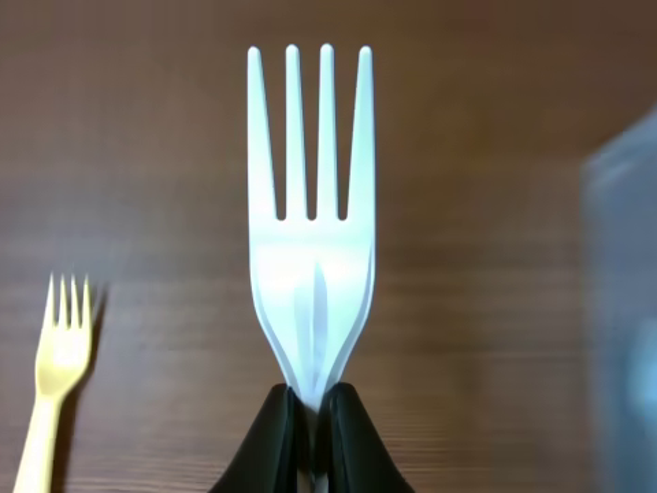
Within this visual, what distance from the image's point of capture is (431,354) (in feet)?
0.756

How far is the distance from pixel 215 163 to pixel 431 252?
0.424 feet

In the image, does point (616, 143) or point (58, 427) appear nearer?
point (58, 427)

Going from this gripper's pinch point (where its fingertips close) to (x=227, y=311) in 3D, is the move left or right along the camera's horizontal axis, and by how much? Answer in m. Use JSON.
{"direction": "left", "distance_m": 0.049}

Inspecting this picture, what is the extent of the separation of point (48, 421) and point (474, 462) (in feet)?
0.688

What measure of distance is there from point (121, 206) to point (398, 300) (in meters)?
0.159

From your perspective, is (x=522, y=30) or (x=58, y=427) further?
(x=522, y=30)

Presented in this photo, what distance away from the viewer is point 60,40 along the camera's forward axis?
0.260 m

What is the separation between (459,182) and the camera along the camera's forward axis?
252 millimetres

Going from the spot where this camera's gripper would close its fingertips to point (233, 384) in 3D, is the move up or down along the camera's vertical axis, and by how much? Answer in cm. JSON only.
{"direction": "down", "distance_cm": 3.5}

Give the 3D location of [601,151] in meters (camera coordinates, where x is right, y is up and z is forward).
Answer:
(0.158, 0.055, 0.259)

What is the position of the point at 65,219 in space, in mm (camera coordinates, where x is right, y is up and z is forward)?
(-144, 14, 237)

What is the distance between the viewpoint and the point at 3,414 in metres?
0.214

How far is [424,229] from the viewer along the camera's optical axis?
0.803ft

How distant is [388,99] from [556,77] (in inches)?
4.08

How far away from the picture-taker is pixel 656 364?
0.234m

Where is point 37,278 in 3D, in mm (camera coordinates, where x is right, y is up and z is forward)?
(-154, -17, 229)

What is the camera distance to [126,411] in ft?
0.712

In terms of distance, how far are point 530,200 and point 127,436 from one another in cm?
24.6

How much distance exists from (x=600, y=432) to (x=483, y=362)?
0.067m

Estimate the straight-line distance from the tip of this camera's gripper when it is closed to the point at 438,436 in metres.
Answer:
0.152

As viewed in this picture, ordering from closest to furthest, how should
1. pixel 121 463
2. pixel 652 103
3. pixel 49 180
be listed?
pixel 121 463 → pixel 49 180 → pixel 652 103

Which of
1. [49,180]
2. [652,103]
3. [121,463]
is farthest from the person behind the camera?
[652,103]

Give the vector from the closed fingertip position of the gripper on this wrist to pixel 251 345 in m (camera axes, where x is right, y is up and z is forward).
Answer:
(-0.036, -0.017, 0.132)

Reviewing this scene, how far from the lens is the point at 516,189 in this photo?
0.827 feet

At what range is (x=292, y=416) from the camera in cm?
7.7

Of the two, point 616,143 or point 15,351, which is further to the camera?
point 616,143
